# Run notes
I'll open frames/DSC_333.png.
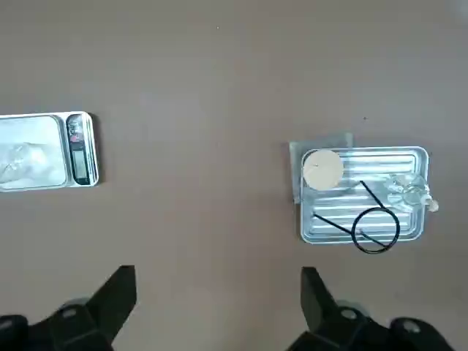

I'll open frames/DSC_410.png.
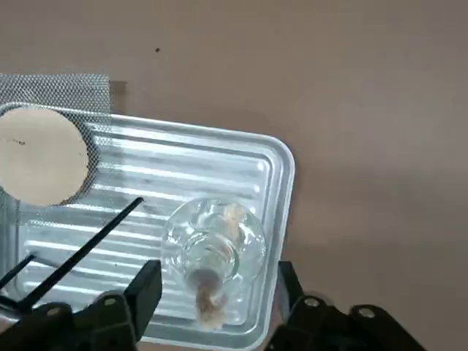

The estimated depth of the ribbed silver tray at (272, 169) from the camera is 10 inches.
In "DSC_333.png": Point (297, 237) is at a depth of 24 inches.
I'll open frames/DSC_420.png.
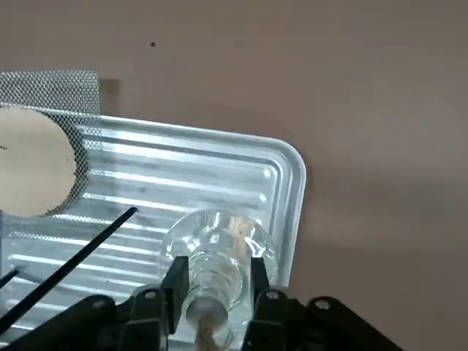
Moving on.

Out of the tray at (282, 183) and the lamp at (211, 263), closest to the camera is the lamp.
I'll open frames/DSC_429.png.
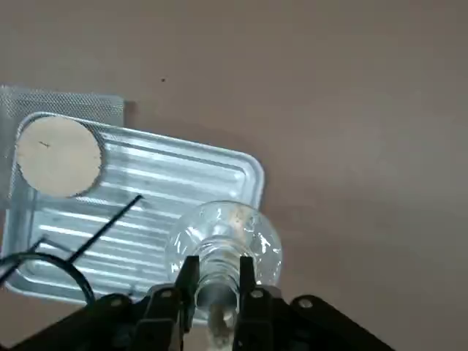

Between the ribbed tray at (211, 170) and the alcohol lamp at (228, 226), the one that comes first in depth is the alcohol lamp.
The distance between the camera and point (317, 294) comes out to 13 inches.
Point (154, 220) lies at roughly 12 inches from the camera.
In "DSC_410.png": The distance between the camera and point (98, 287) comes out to 10 inches.
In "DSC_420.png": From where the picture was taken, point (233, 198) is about 9 inches away.
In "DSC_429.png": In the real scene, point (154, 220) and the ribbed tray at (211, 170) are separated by 3 inches, point to point.
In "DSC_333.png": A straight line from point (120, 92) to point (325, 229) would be 20 inches long.
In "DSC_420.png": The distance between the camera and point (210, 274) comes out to 5 inches.
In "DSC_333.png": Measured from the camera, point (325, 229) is 24 inches away.
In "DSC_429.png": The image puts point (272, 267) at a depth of 8 inches.
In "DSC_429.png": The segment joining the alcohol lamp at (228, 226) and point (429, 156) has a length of 11 inches.
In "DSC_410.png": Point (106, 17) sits 9 inches from the camera.
